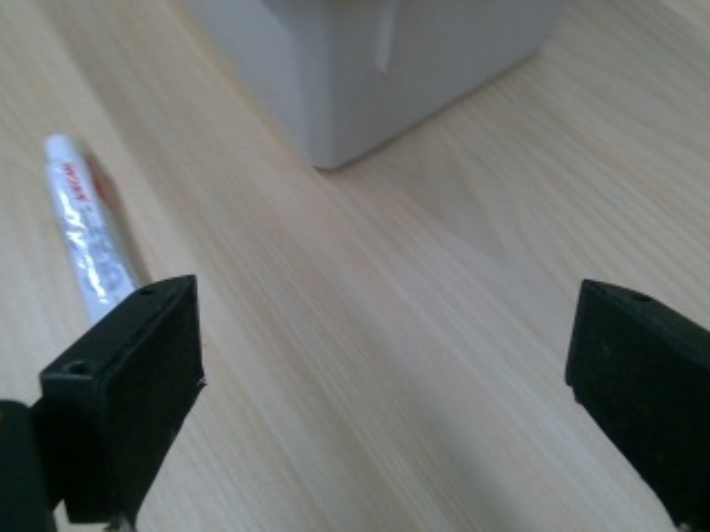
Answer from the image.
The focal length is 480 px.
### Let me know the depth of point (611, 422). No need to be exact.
roughly 0.09 m

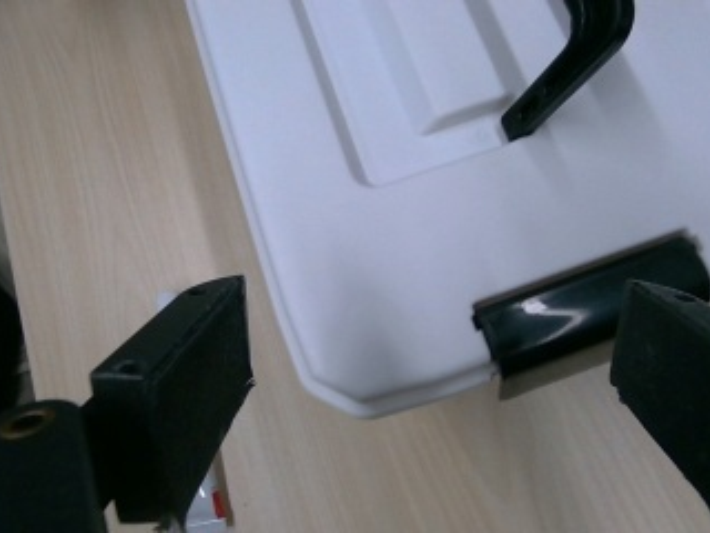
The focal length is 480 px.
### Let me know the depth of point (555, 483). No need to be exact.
roughly 0.25 m

